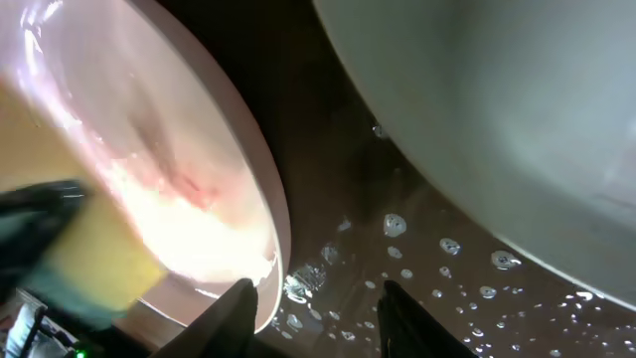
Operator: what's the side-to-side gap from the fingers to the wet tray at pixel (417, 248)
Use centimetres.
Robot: Something like 3.5 centimetres right.
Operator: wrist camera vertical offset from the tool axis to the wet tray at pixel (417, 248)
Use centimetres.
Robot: That's 0.4 centimetres up, gripper frame.
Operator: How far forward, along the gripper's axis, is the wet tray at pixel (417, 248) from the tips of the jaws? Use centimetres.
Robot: Roughly 1.8 centimetres.
